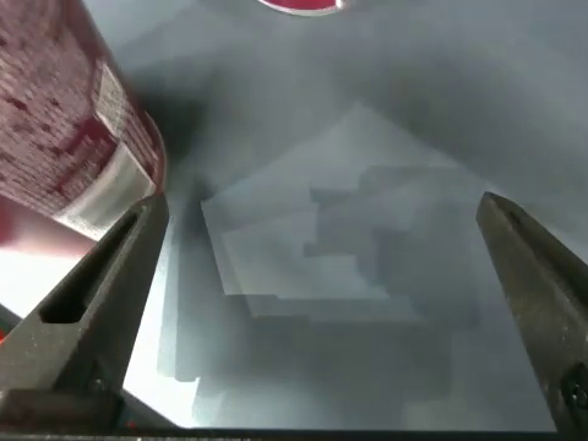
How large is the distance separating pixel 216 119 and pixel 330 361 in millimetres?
94

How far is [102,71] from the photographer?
0.281 feet

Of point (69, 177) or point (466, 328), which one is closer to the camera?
point (69, 177)

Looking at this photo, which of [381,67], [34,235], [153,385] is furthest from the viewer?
[381,67]

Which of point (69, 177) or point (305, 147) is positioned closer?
point (69, 177)

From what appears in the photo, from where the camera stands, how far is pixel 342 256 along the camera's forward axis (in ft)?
0.46

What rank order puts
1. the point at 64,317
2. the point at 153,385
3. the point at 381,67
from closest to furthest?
the point at 64,317 < the point at 153,385 < the point at 381,67

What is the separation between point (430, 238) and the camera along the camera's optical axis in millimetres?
147

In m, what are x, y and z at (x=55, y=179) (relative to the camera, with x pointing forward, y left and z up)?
(0.085, 0.051, 0.009)

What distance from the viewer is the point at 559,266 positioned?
8.4 centimetres

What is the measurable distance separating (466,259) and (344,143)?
2.43 inches

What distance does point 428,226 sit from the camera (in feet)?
0.49

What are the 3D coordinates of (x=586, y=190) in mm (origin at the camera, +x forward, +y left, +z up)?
(163, -119, 12)

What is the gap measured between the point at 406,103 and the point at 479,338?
93 mm

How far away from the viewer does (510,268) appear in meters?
0.10

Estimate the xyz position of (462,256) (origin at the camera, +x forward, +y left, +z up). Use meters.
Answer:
(0.147, -0.062, -0.013)

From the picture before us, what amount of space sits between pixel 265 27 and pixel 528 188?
0.12 meters

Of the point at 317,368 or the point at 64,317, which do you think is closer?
the point at 64,317

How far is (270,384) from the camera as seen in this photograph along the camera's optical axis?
0.13m

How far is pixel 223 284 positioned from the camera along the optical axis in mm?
134

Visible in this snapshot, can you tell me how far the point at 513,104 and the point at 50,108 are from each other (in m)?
0.17

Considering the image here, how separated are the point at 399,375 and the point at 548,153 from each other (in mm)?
110

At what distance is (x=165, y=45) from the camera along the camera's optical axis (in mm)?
153
